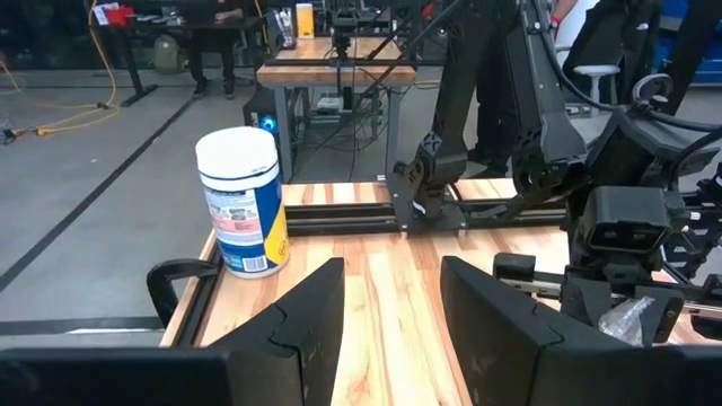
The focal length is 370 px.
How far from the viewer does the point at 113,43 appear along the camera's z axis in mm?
4187

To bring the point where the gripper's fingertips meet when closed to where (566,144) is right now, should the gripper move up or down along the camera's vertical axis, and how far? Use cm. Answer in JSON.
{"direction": "up", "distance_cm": 8.4}

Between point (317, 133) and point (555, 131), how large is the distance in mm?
2479

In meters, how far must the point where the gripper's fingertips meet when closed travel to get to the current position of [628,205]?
0.249

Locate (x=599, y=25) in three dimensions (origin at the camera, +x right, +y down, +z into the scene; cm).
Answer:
(154.4, -118.4, 236.4)

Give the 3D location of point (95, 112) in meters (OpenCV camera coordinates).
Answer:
(-2.817, -0.991, 3.802)

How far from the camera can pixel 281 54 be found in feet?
6.611

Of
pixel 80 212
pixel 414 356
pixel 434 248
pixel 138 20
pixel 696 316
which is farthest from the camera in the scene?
pixel 138 20

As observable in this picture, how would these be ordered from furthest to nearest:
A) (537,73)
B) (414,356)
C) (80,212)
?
(80,212)
(414,356)
(537,73)

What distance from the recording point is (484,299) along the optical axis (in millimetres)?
77

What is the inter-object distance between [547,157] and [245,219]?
38.5cm

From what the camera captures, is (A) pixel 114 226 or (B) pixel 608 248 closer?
(B) pixel 608 248

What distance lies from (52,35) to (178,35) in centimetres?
158.5

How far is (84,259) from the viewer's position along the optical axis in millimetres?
1909

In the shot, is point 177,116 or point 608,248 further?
point 177,116

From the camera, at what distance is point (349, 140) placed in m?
2.710

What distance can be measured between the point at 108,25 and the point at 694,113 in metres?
5.644

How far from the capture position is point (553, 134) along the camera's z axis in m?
0.382

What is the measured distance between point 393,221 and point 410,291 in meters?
0.161

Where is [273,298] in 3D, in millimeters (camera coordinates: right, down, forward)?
(-133, 136, 540)

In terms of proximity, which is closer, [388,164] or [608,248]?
[608,248]

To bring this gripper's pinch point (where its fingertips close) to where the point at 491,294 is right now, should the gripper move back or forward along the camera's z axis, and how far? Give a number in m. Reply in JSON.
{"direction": "back", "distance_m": 0.031}

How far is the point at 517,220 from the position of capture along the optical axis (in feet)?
2.251

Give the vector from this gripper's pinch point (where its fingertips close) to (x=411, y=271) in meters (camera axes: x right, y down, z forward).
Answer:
(0.067, 0.085, 0.480)

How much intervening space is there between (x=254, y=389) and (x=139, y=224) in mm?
2507

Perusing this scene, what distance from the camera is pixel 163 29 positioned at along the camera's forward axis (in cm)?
364.0

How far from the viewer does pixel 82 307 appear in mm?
1640
